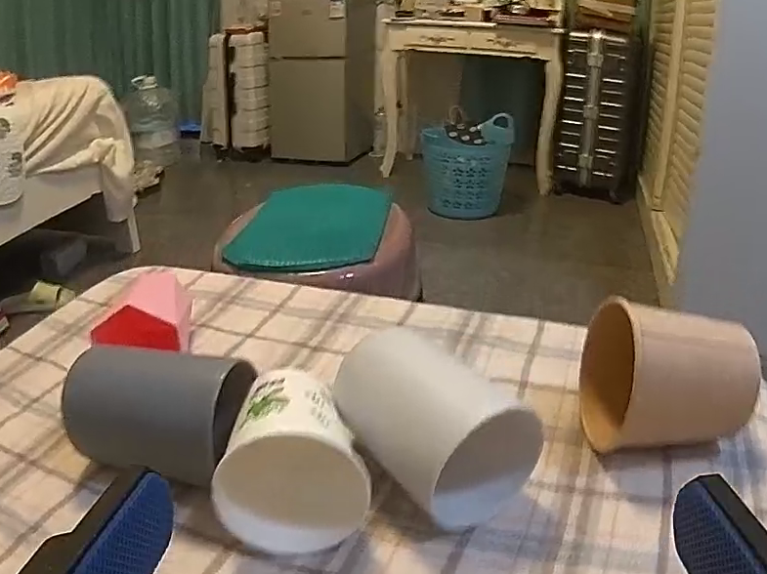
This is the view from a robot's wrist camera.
Starting your eye at the grey cup at x=136, y=407 in the image and moving it to the tan cup at x=662, y=376, does your gaze move left or right?
1: right
2: left
Answer:
1: right
If the grey cup at x=136, y=407 and the tan cup at x=662, y=376 traded places in a tray, with the tan cup at x=662, y=376 moving to where the grey cup at x=136, y=407 is, which way in the image would the tan cup at x=662, y=376 move, right or left?
1: right
2: left
Answer:
2: left
